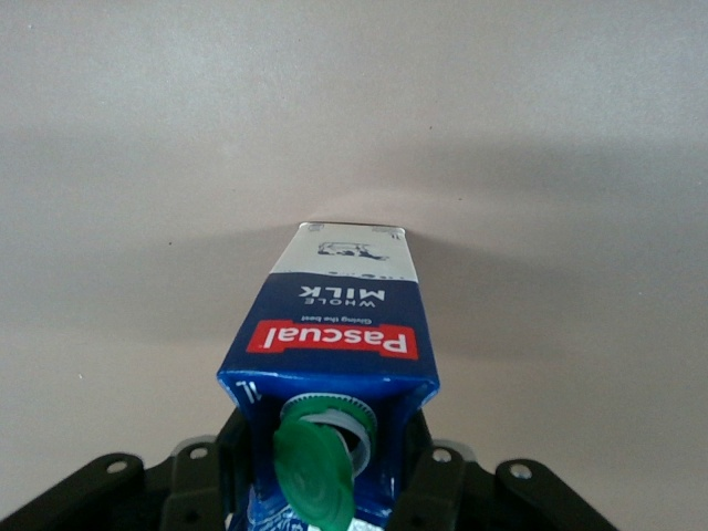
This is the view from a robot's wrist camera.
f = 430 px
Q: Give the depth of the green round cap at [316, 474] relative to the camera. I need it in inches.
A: 4.7 inches
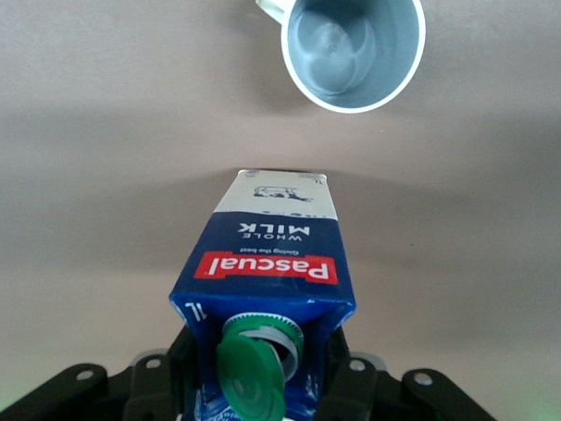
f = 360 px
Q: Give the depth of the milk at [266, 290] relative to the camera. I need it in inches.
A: 5.2 inches
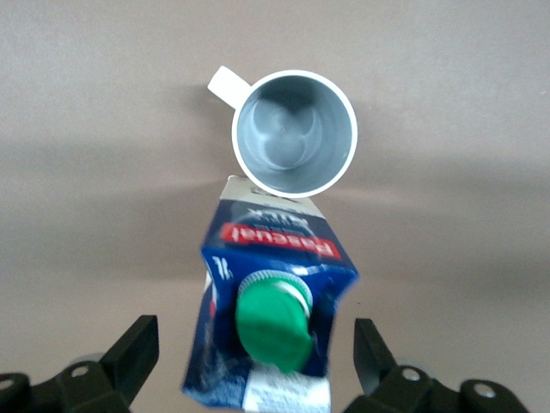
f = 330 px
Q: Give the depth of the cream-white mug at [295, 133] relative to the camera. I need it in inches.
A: 12.1 inches
